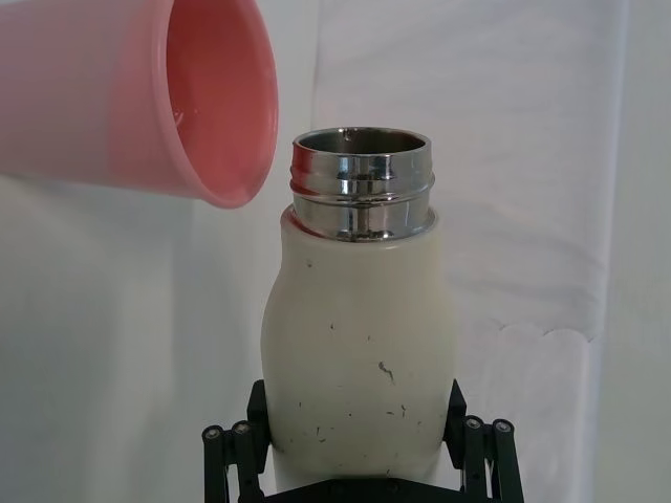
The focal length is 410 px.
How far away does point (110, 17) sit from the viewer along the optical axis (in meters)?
0.10

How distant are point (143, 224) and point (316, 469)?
0.479 feet

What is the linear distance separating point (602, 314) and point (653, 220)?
100 millimetres

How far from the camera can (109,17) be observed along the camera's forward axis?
0.10 meters

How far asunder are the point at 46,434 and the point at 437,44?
437mm

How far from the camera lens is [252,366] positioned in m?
0.35

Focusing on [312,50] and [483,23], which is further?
[312,50]

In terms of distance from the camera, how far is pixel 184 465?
0.851 feet

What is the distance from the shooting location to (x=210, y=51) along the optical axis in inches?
5.60

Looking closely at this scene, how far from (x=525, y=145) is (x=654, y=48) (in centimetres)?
14.2

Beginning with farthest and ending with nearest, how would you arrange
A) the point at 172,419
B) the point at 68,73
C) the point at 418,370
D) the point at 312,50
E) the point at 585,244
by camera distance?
the point at 312,50 → the point at 585,244 → the point at 172,419 → the point at 418,370 → the point at 68,73

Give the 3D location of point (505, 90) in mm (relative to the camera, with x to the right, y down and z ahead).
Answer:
(161, -162, 395)

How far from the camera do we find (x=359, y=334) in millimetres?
123

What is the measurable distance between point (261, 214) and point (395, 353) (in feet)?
0.81

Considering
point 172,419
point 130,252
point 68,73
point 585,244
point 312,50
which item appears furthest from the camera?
point 312,50

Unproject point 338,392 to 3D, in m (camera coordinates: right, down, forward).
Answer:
(0.000, 0.042, 0.130)

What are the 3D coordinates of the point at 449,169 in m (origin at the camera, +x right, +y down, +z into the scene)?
(0.110, -0.088, 0.409)

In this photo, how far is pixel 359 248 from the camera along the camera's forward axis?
4.54 inches

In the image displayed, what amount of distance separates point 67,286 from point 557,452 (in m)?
0.41

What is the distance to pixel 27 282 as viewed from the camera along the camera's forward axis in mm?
152

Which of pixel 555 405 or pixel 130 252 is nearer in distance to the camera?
pixel 130 252

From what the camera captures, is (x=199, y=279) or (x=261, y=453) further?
(x=199, y=279)

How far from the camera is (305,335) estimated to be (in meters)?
0.13
